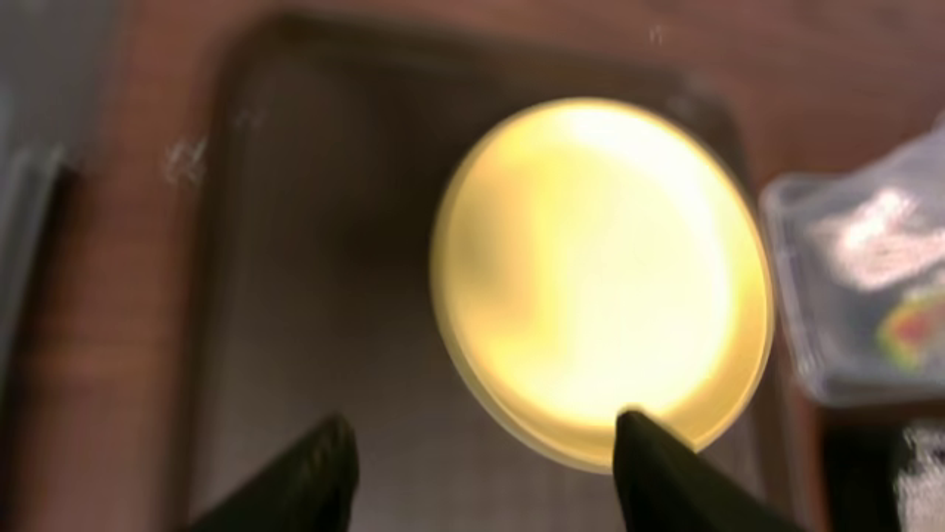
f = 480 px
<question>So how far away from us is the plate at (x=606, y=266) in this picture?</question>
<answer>0.258 m</answer>
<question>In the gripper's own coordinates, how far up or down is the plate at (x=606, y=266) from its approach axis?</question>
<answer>down 0.041 m</answer>
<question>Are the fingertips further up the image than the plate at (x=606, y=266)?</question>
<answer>no</answer>
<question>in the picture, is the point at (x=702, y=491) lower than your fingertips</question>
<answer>yes</answer>
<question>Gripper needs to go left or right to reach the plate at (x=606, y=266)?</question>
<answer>right</answer>
